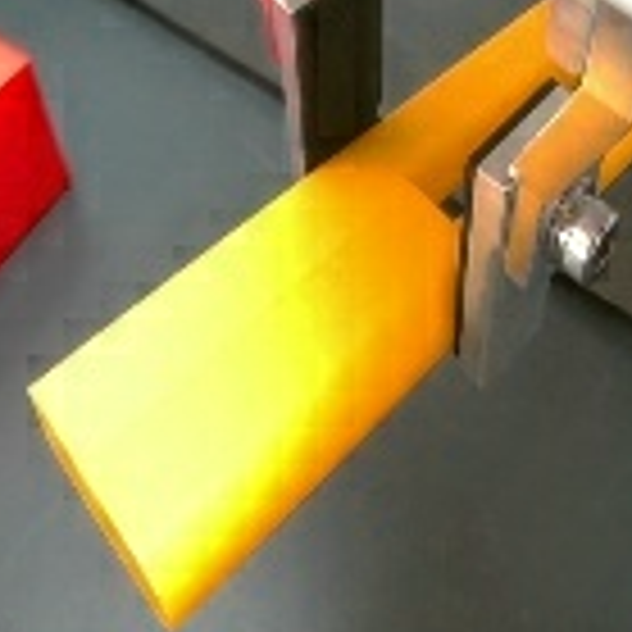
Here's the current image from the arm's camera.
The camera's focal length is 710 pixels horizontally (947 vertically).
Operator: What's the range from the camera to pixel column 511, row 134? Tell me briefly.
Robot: The camera depth at pixel column 511, row 134 is 0.111m.
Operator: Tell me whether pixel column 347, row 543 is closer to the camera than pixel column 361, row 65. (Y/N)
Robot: N
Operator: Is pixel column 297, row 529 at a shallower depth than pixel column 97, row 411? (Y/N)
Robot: N
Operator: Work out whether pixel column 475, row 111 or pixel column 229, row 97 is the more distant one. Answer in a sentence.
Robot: Measured from the camera, the farther of pixel column 475, row 111 and pixel column 229, row 97 is pixel column 229, row 97.
